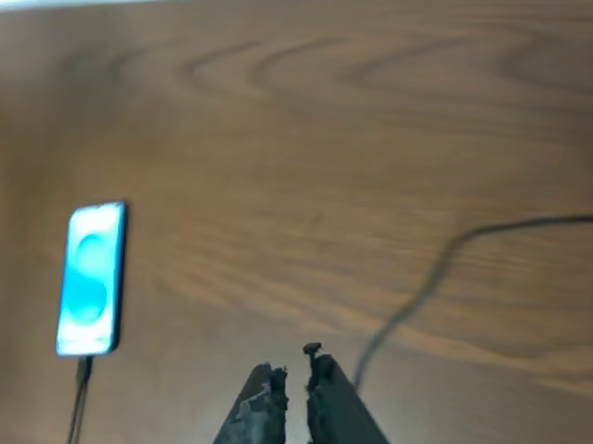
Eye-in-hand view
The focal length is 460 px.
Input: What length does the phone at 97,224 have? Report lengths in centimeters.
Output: 15.8
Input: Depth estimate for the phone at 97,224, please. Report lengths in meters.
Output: 0.495
